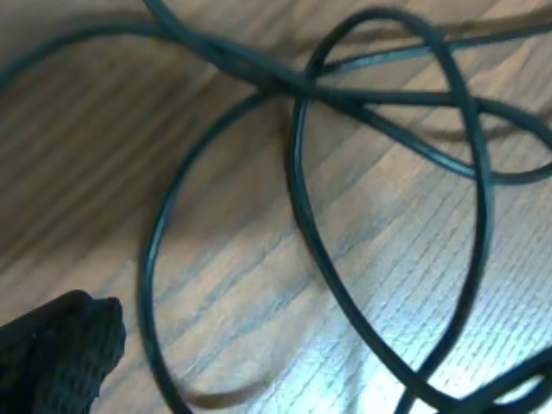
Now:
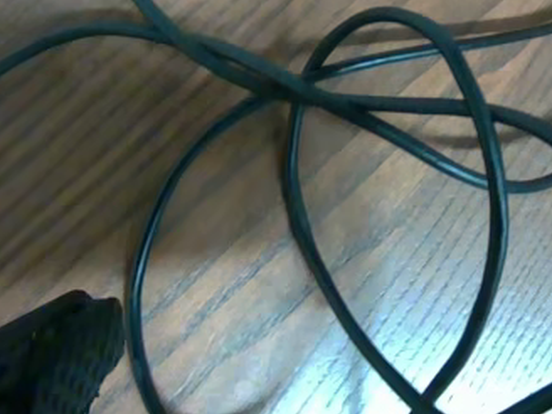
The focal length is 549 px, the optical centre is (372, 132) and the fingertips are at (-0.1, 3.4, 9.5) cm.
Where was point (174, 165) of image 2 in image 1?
[183, 158]
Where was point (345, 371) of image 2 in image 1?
[346, 354]
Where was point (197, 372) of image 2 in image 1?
[206, 352]
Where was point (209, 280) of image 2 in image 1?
[218, 265]
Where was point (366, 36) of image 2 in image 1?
[367, 35]
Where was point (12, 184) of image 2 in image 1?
[35, 173]
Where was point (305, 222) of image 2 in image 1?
[309, 213]
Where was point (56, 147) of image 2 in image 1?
[75, 139]
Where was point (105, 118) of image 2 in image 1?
[119, 113]
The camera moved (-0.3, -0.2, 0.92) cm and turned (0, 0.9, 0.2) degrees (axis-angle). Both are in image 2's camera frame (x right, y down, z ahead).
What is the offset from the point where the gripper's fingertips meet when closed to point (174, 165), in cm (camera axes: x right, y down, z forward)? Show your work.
In image 1: (183, 158)
Lens distortion: small
Corrected for the turn = (183, 158) rotated by (0, -0.9, -0.2) degrees = (173, 159)
Disparity in y = 159 - 165 = -6 px, too small to triangulate
Estimated depth ≈ 17.7 cm
Right of the camera = (x - centre x) · depth / focal length = (174 - 372) · 17.7 / 549 = -6.4 cm
Down from the camera = (y - centre y) · depth / focal length = (165 - 132) · 17.7 / 549 = 1.1 cm
Offset = (right, down, depth) - fingertips = (-6.4, 1.1, 17.7) - (-0.1, 3.4, 9.5) = (-6.3, -2.3, 8.2) cm
Is that point where the fingertips would close? no
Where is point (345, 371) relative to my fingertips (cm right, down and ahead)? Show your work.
In image 1: (346, 354)
Lens distortion: small
Corrected for the turn = (346, 354) rotated by (0, -0.9, -0.2) degrees = (338, 354)
Disparity in y = 354 - 371 = -17 px
Pixels from centre = 354 - 132 = 222 px
Depth = (focal length · move down - pixels from centre · move ahead) / disparity = (549 · (-0.2) - 222 · 0.92) / (-17) = (-109.8 - 204.24) / (-17) = -314.04 / (-17) = 18.5 cm
Right of the camera = (x - centre x) · depth / focal length = (345 - 372) · 18.5 / 549 = -0.9 cm
Down from the camera = (y - centre y) · depth / focal length = (371 - 132) · 18.5 / 549 = 8.1 cm
Offset = (right, down, depth) - fingertips = (-0.9, 8.1, 18.5) - (-0.1, 3.4, 9.5) = (-0.8, 4.7, 9.0) cm
Is that point where the fingertips would close? no
